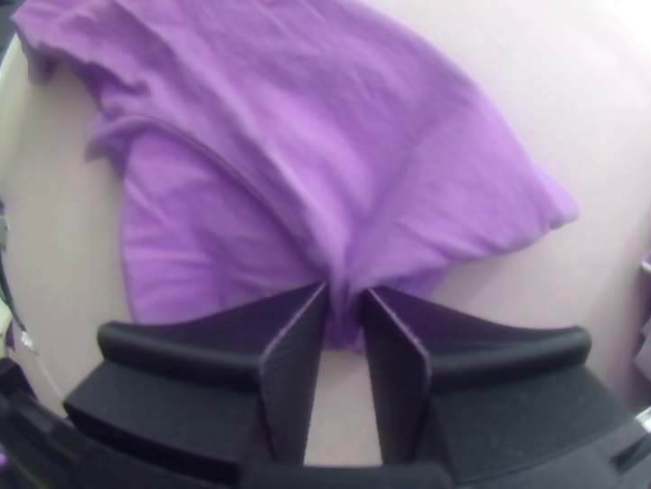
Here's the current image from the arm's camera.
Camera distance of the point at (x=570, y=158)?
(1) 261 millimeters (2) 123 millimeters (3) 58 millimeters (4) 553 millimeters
(2) 123 millimeters

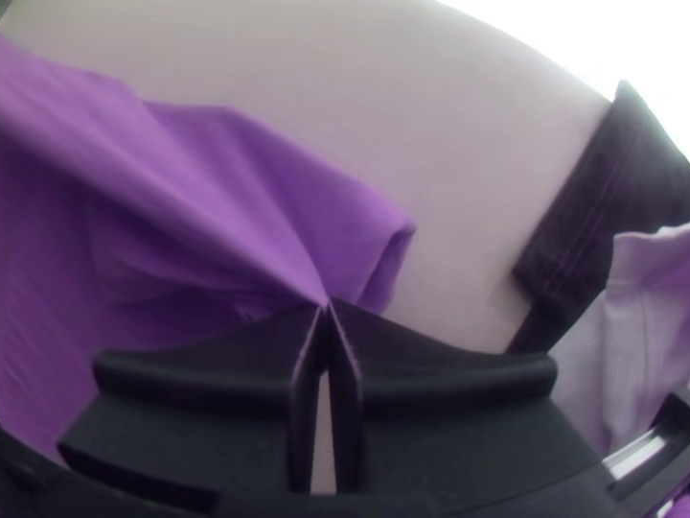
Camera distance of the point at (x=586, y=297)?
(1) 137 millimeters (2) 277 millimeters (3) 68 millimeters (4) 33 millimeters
(1) 137 millimeters

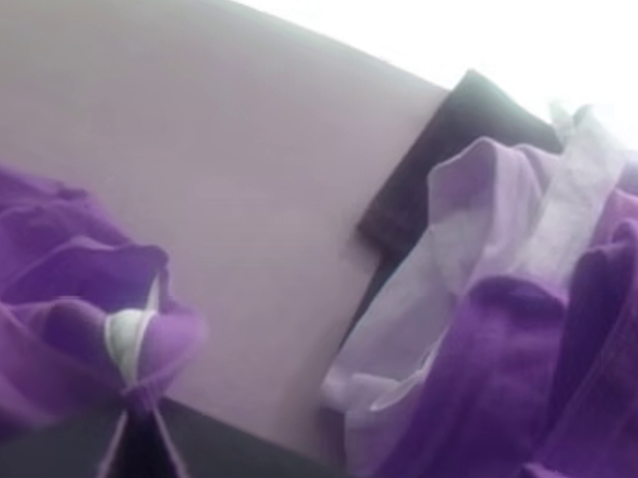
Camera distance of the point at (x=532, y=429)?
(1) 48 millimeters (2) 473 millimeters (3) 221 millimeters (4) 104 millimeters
(3) 221 millimeters

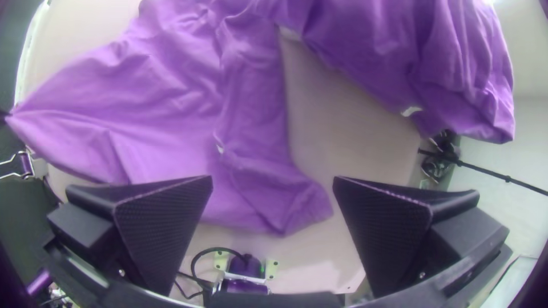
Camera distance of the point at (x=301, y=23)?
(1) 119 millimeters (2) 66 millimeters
(1) 119 millimeters

